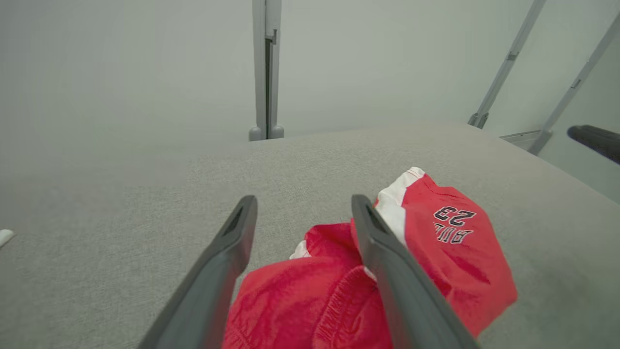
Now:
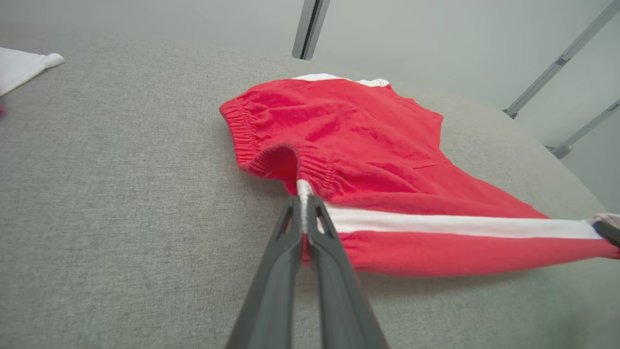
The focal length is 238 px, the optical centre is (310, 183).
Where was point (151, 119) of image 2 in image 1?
[103, 285]
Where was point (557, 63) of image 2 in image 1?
[508, 59]
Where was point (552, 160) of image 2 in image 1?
[537, 168]
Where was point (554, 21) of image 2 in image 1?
[493, 25]
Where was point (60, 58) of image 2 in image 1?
[9, 233]
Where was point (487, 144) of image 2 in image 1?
[465, 178]
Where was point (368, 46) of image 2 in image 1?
[326, 97]
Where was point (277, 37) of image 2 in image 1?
[239, 114]
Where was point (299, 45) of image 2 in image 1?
[261, 112]
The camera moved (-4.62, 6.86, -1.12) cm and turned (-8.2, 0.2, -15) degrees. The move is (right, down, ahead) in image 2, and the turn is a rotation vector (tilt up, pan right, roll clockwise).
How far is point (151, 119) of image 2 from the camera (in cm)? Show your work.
In image 1: (103, 285)
Lens distortion: too large to triangulate
Estimated depth ≈ 21.3 cm
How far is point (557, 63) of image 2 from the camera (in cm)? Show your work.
In image 1: (508, 59)
Lens distortion: too large to triangulate
Estimated depth ≈ 90.9 cm
